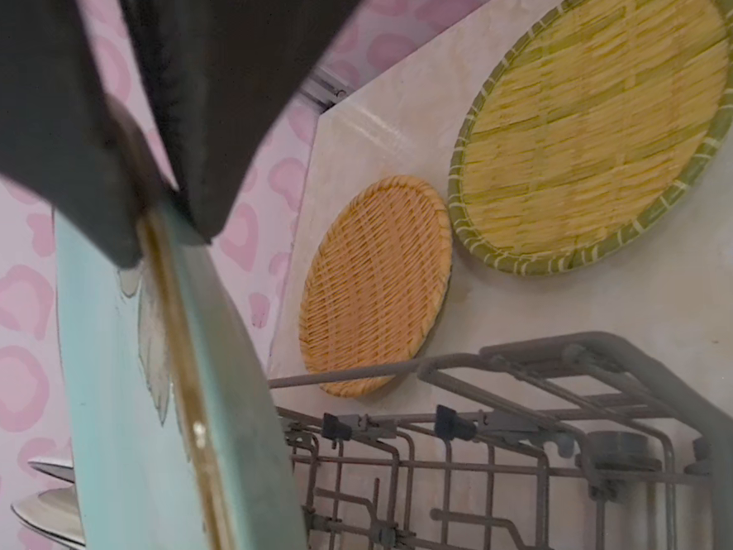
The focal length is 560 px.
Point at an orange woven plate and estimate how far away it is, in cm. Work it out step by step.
Position in the image: (371, 285)
Endpoints: (360, 366), (398, 176)
Apparent size = √((398 − 360)² + (366 − 176)²) = 194 px
Real size ≈ 15.2 cm
Depth = focal length × real size / apparent size = 560 × 15.2 / 194 = 43.9 cm
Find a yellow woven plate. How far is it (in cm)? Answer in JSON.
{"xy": [605, 112], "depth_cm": 33.5}
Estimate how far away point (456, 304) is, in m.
0.404
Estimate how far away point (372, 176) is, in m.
0.533
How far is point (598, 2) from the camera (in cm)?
34.7
